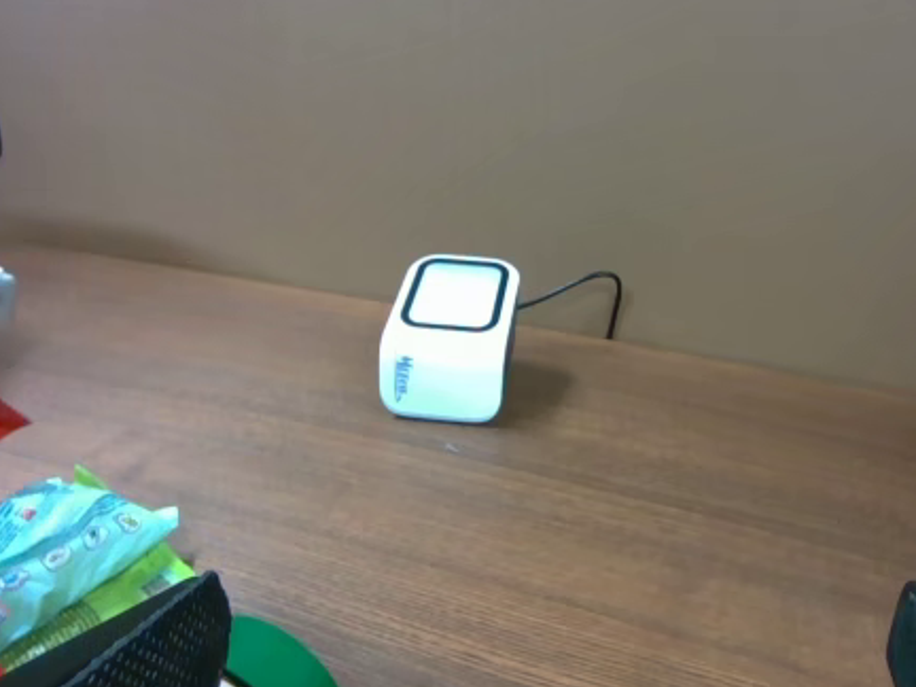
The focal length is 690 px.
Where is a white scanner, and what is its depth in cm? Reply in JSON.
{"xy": [446, 348], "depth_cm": 48.0}
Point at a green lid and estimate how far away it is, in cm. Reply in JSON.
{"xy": [276, 668], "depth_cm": 22.9}
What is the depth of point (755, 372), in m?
0.605
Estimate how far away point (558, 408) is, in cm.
52.6
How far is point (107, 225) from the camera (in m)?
0.772
